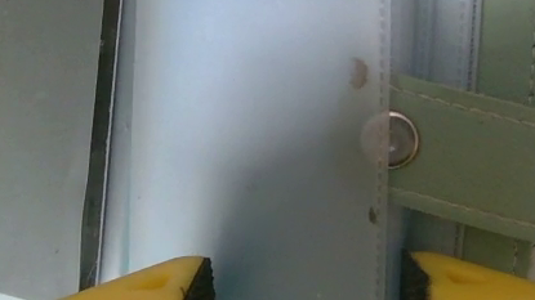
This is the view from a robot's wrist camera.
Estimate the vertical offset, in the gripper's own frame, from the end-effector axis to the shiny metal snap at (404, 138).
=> The gripper should go 1.0 inches up.
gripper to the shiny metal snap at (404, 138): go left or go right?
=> Looks like right.
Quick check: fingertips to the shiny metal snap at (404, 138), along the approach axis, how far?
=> Close to 0.3 inches.
